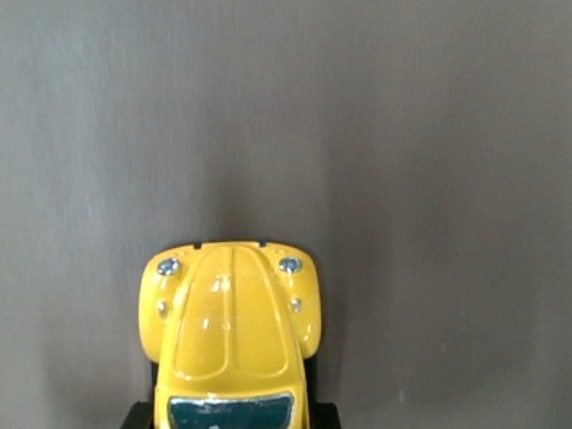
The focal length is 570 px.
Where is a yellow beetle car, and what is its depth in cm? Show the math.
Position in the image: (229, 321)
Edge pixels: (155, 402), (307, 402)
Size in the image = 307 - 155 = 152 px
True size ≈ 3.5 cm
Depth = focal length × true size / size in the image = 570 × 3.5 / 152 = 13.1 cm
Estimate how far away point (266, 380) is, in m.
0.13
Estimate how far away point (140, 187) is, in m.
0.15
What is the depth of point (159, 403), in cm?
12.9
